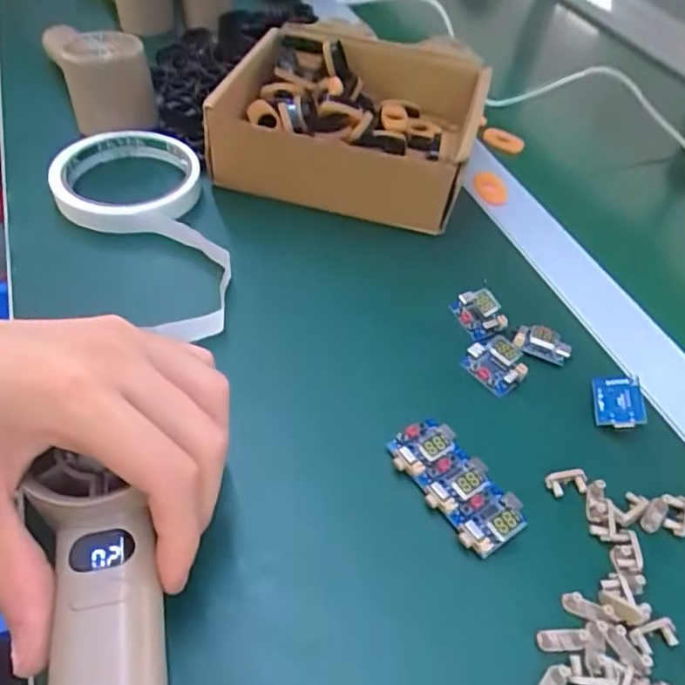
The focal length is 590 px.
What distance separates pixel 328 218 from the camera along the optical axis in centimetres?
38.3

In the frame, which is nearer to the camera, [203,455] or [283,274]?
[203,455]

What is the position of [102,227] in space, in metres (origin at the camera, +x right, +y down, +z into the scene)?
(-0.145, -0.070, 0.358)

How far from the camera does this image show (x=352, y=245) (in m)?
0.36

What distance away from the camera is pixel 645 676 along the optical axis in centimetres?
22.0

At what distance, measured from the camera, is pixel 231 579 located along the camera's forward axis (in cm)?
23.6

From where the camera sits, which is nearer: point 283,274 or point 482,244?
point 283,274

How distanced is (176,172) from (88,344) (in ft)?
0.78

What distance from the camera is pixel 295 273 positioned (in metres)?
0.34

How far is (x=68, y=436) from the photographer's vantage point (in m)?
0.18

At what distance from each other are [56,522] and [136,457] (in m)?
0.04

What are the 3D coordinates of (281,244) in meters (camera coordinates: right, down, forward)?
(-0.037, -0.059, 0.359)

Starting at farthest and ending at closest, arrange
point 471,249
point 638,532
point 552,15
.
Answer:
1. point 552,15
2. point 471,249
3. point 638,532

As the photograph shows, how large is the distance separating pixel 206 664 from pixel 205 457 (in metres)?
0.08

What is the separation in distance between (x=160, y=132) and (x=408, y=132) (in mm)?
175

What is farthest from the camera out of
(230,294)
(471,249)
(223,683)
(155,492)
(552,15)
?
(552,15)

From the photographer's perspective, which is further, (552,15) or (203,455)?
(552,15)

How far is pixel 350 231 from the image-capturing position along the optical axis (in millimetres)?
372

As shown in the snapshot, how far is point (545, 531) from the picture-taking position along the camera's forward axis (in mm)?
260

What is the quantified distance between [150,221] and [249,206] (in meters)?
0.07

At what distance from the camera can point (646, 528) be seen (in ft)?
0.85

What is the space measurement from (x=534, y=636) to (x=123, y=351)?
18.9 centimetres

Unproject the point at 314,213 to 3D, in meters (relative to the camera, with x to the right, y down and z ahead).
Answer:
(-0.018, -0.083, 0.379)
